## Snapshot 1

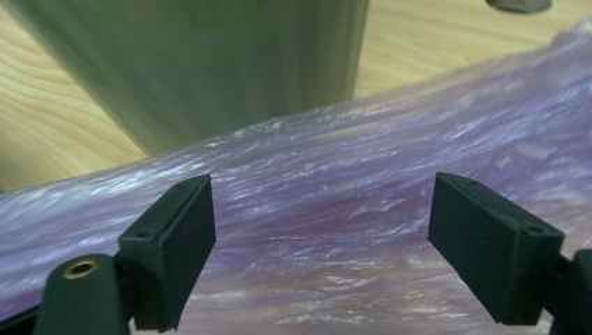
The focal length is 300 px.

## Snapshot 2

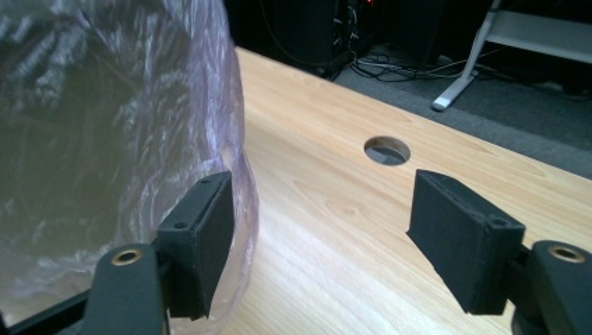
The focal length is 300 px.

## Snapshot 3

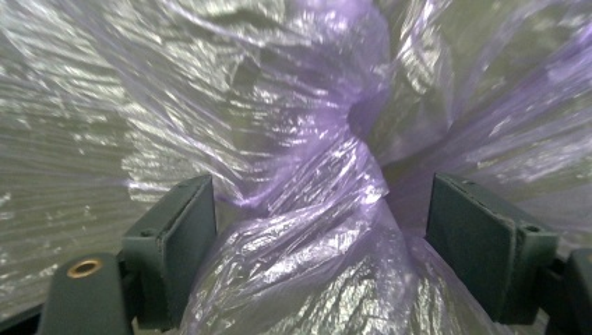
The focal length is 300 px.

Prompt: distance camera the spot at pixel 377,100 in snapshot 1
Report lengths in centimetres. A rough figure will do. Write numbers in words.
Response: Twenty centimetres.

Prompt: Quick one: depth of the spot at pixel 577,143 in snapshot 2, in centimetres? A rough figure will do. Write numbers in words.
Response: One hundred thirty-three centimetres.

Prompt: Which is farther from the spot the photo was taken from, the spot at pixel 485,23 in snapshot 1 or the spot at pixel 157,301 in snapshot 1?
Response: The spot at pixel 485,23 in snapshot 1.

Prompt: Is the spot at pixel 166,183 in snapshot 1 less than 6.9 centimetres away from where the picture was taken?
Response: No.

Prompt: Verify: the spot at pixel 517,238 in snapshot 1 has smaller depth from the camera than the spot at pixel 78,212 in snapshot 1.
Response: Yes.

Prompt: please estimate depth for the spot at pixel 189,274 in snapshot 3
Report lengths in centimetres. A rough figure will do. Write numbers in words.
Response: Eight centimetres.

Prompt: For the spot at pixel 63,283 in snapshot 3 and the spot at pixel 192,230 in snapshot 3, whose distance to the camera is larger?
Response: The spot at pixel 192,230 in snapshot 3.

